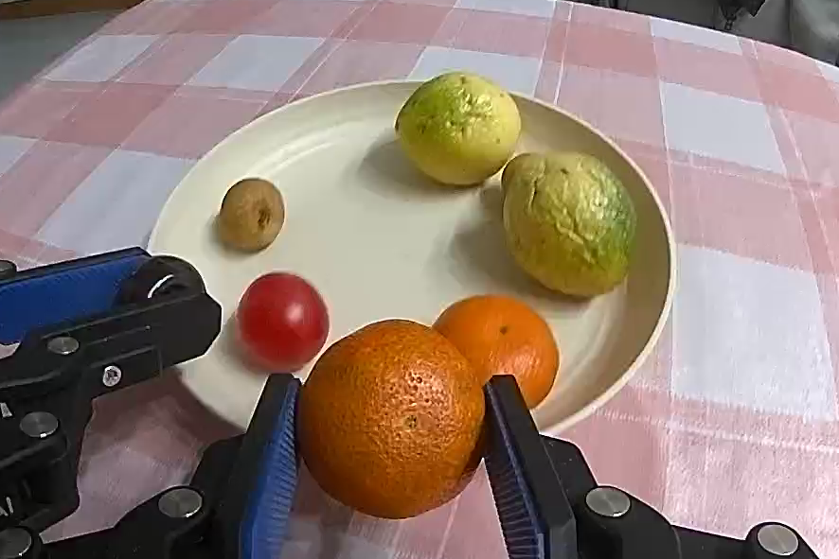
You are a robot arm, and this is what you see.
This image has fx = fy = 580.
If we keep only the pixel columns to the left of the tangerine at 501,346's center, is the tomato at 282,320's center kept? Yes.
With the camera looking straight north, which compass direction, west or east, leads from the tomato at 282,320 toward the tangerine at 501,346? East.
